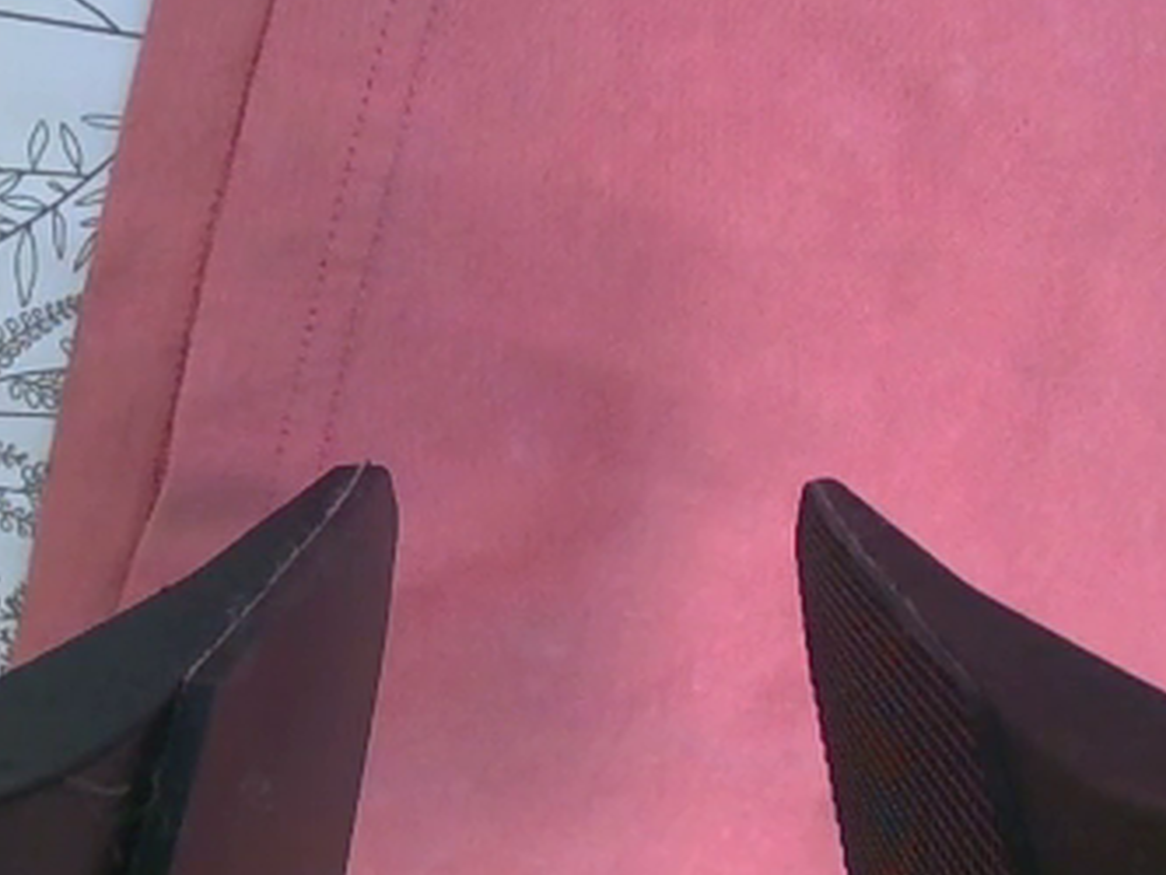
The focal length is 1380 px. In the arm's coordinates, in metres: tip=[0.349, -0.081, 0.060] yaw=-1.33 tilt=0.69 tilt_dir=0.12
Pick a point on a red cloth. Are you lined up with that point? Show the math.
Red cloth: pixel (1048, 15)
Where the gripper would land if lowered vertically: (557, 408)
Gap right in the picture: about 0.066 m
Gap up in the picture: about 0.054 m
Picture right, in the arm's axes = (cos(yaw), sin(yaw)) = (cos(-1.33), sin(-1.33)) = (0.238, -0.971)
Picture up, in the arm's axes = (-sin(yaw), cos(yaw)) = (0.971, 0.238)
Move = gap right * picture right + gap up * picture up = 0.066 * (0.238, -0.971) + 0.054 * (0.971, 0.238) = (0.068, -0.051) m
New position = tip + move = (0.349, -0.081) + (0.068, -0.051) = (0.417, -0.132) m
Length of the move = sqrt(0.068^2 + (-0.051)^2) = 0.085 m
Lined up (within 0.02 m)? 0.085 >= 0.02, so no
